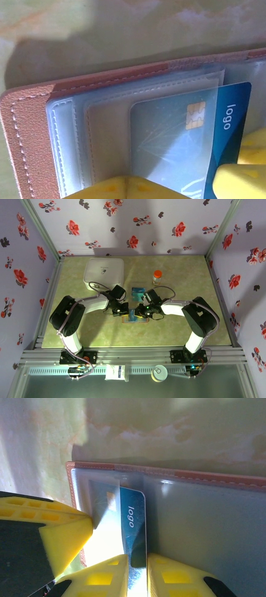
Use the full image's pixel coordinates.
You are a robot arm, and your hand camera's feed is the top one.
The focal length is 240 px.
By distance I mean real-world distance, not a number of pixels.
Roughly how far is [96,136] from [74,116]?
0.011m

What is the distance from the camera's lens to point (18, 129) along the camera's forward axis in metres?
0.072

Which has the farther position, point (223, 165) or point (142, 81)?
point (223, 165)

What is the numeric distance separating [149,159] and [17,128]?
51 millimetres

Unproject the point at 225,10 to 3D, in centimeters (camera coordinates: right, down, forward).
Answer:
(3.8, -3.6, 9.9)

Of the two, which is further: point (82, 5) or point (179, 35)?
point (179, 35)

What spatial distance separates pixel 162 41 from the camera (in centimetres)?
8.9

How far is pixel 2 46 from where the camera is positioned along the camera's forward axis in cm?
6.4

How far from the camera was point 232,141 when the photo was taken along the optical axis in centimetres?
10.9

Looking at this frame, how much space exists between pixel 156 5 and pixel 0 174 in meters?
0.077

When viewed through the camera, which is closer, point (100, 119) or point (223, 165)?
point (100, 119)

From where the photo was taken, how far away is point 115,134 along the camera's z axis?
83mm

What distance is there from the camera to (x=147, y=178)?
0.100 meters

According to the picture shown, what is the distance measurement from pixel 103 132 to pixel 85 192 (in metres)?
0.020

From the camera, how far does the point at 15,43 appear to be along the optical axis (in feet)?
0.213

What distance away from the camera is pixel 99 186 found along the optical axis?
0.263ft

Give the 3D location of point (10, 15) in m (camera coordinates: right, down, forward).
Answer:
(-0.033, -0.022, 0.062)

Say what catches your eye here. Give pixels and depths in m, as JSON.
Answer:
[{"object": "blue credit card", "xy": [184, 141], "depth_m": 0.100}]
